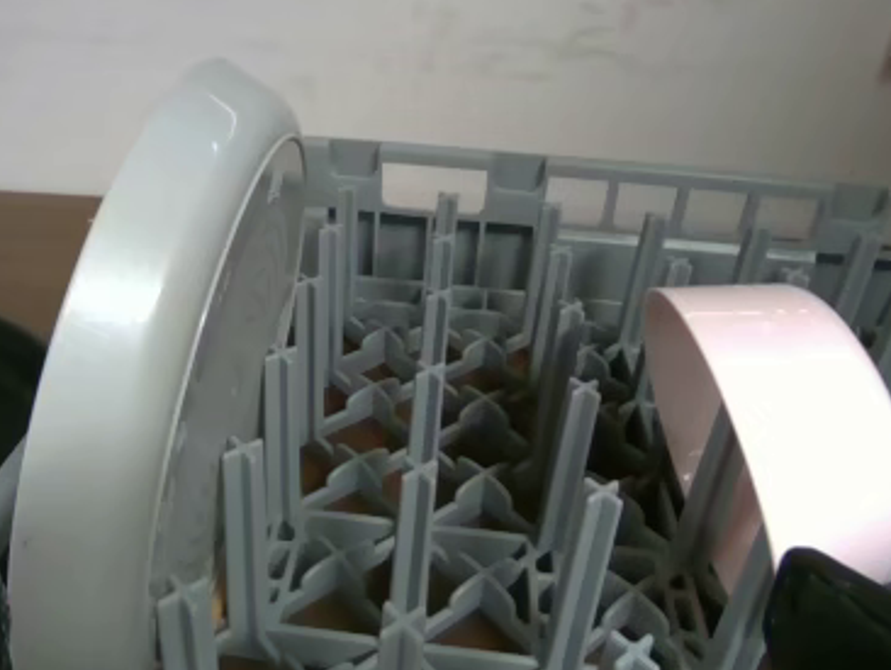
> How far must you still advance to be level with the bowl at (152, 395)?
2.3 in.
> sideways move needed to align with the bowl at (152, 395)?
Left 1.7 in.
